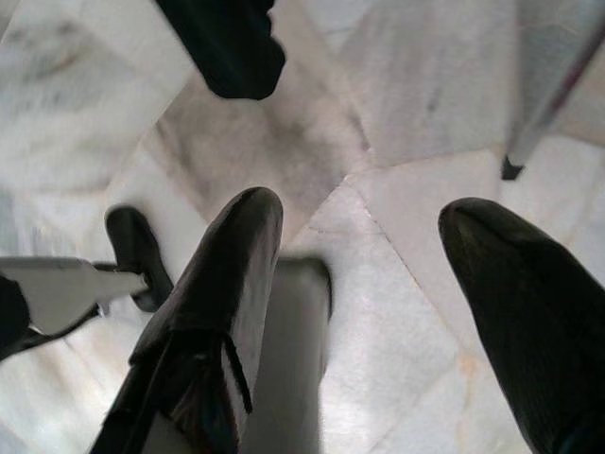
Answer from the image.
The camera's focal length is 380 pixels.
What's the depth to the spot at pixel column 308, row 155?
~62.5 cm
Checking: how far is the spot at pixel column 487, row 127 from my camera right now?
~59.6 cm
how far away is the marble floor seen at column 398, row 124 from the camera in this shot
~60.9 cm
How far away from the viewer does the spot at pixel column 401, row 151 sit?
~61.0 cm
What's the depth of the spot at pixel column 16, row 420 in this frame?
~69.9 cm
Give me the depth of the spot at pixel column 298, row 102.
~62.3 cm
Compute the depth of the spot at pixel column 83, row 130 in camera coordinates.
~65.8 cm
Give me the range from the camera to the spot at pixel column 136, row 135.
~64.8 cm
